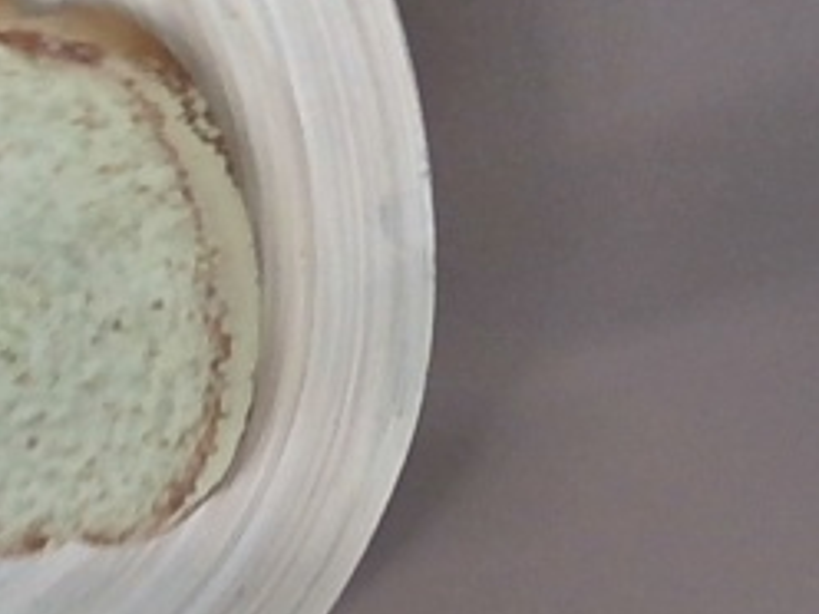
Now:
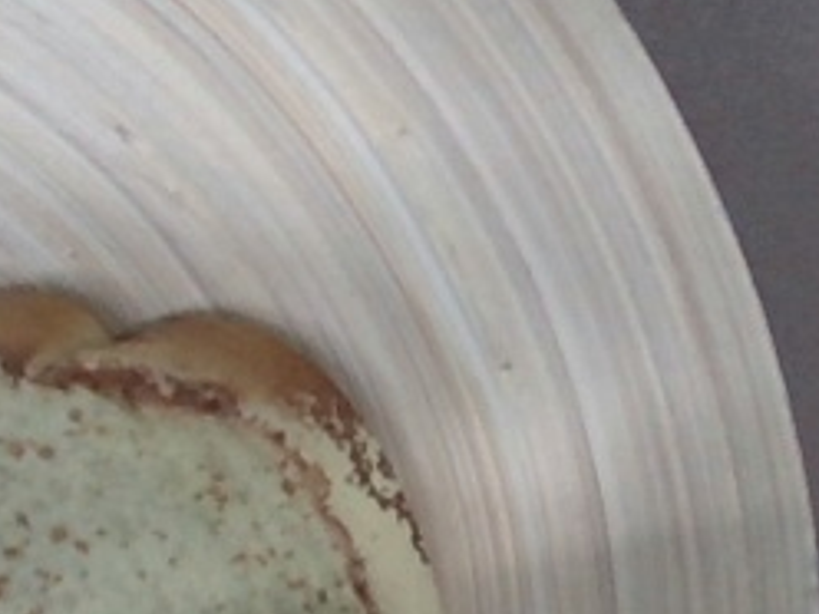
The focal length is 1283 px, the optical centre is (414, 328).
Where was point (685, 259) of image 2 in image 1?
out of view
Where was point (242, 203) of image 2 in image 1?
out of view
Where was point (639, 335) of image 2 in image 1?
out of view
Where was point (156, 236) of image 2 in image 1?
out of view
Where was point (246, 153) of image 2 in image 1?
out of view
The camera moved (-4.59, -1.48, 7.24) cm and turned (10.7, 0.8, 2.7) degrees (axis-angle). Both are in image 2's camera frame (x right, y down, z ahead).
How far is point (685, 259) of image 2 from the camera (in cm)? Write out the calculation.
Same point in image 1: out of view, so can't triangulate
Depth ≈ 13.8 cm
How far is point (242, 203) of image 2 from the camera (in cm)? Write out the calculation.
Same point in image 1: out of view, so can't triangulate
Depth ≈ 14.8 cm
